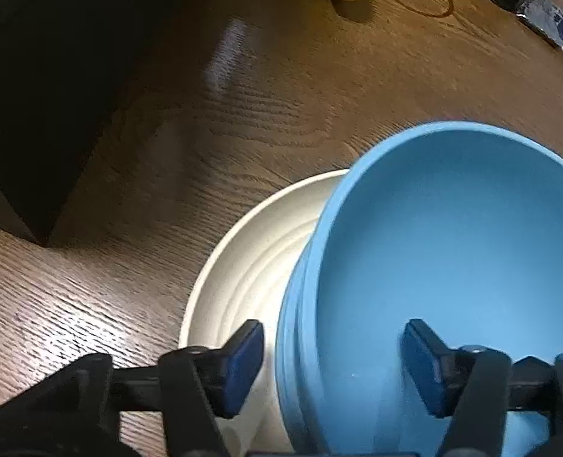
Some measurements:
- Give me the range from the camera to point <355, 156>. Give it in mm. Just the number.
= 294
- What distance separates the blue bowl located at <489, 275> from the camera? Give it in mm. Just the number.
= 173
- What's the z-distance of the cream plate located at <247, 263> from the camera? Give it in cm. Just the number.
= 22.0
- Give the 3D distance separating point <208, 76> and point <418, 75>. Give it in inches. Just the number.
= 6.6
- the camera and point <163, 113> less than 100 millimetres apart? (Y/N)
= N.
